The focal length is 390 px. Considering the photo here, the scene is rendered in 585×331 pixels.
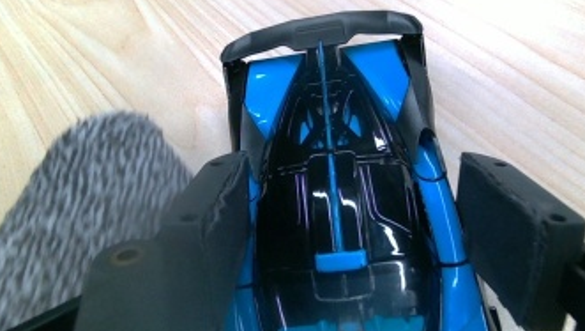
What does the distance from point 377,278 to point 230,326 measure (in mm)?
32

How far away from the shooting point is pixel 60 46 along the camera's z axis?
0.21m

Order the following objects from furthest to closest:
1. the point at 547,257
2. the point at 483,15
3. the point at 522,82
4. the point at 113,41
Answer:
the point at 113,41, the point at 483,15, the point at 522,82, the point at 547,257

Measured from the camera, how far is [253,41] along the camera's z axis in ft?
0.40

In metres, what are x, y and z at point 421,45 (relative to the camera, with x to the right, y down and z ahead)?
(0.038, -0.035, 0.110)

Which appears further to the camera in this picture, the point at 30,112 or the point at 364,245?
the point at 30,112

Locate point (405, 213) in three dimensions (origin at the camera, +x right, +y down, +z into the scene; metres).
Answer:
(0.024, 0.010, 0.081)

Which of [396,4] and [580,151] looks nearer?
[580,151]

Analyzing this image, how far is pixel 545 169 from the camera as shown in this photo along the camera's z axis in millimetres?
124

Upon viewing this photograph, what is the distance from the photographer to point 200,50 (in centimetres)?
18.6

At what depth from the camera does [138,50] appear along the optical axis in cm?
19.4

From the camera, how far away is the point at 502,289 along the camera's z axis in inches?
2.81

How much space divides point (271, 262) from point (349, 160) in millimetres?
28

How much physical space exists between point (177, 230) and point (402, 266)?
1.72 inches

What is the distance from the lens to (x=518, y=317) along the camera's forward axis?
0.220 feet

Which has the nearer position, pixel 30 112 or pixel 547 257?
pixel 547 257

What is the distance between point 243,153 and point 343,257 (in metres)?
0.04

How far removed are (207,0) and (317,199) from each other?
6.46 inches

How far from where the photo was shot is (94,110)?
0.579 feet

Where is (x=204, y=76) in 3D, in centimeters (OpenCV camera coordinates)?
(-3.9, -4.0, 17.6)

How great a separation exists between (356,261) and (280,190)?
2.4 cm

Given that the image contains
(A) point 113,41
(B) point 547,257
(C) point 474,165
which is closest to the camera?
(B) point 547,257

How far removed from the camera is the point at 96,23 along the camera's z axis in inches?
8.39
